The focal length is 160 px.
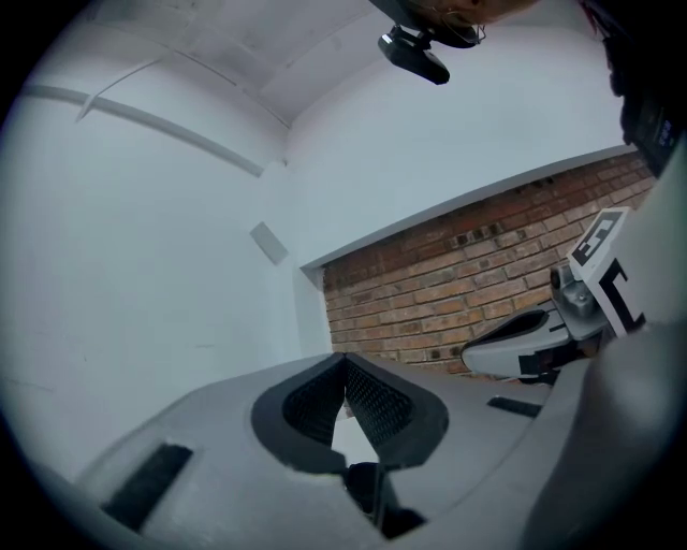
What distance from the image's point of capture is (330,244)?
0.739 meters

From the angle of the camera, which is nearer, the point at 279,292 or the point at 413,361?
the point at 413,361

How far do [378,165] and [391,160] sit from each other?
2.48 inches

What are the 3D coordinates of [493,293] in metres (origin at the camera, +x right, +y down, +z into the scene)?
(0.546, 0.069, 0.460)

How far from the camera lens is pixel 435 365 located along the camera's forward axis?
1.755 feet

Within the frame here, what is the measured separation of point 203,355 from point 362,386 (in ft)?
2.336

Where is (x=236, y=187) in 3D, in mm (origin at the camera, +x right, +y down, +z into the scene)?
(-634, -524, 801)

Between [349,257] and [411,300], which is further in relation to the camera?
[349,257]

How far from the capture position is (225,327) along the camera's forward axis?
0.580m

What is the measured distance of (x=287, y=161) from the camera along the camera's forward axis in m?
1.147

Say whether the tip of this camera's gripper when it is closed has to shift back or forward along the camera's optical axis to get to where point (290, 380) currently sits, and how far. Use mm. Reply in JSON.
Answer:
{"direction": "back", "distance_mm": 42}

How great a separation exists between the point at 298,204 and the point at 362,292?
0.647 meters

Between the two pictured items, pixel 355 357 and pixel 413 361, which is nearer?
pixel 355 357

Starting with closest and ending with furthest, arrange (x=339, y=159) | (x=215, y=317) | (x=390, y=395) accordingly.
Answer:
(x=390, y=395) → (x=215, y=317) → (x=339, y=159)

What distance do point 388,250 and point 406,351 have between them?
1.483 ft

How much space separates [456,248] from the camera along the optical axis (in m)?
0.559

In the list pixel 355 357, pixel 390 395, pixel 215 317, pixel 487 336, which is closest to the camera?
pixel 390 395

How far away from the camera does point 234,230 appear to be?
2.423 feet

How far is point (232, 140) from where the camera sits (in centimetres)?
74.8

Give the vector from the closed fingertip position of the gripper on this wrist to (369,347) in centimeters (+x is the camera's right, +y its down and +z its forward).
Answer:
(11.9, 28.5, 59.9)

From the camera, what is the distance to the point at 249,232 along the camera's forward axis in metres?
0.799

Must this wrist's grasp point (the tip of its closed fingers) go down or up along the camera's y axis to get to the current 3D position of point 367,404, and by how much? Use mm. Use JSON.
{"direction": "down", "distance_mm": 19}

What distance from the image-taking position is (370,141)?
694 mm

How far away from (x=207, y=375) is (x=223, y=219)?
71.8 centimetres

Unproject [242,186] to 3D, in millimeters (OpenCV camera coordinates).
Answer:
(-619, -546, 833)

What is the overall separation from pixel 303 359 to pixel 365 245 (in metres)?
0.574

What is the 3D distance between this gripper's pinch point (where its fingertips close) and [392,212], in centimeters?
59.1
